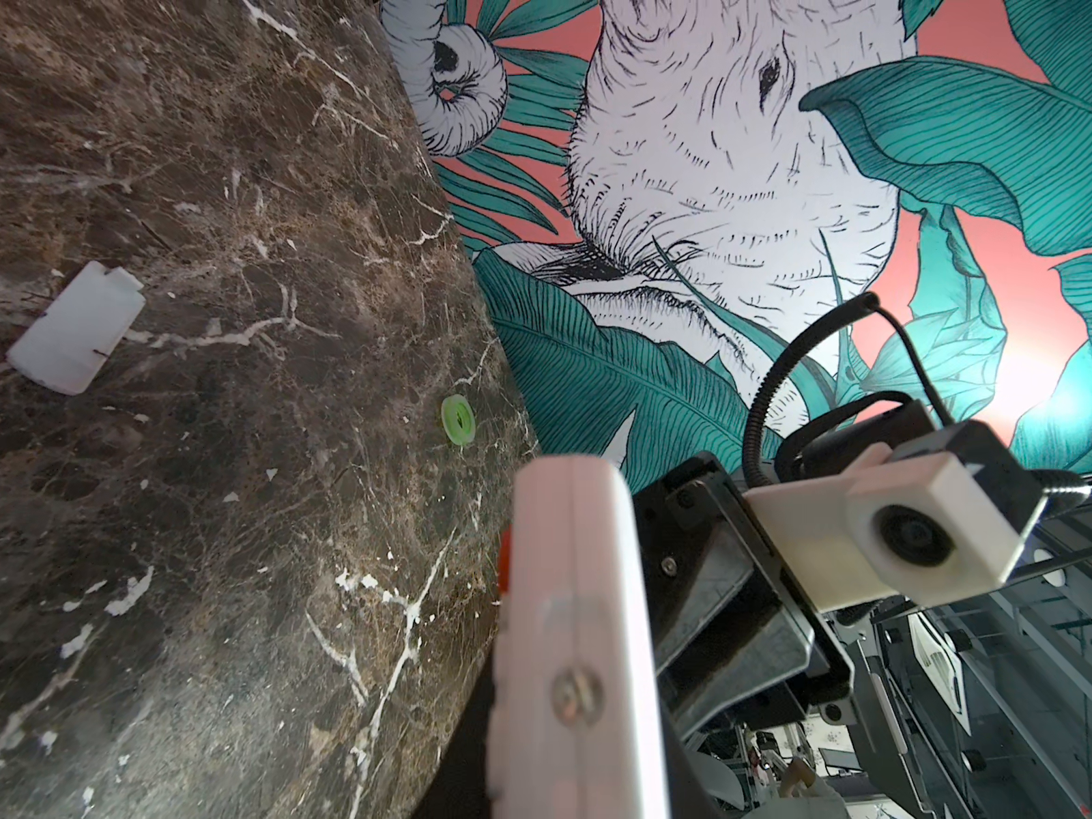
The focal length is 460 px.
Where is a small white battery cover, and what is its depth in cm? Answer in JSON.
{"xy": [63, 348], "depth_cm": 18.9}
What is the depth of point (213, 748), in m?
0.205
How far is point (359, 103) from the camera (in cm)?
49.6
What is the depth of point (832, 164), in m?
0.641
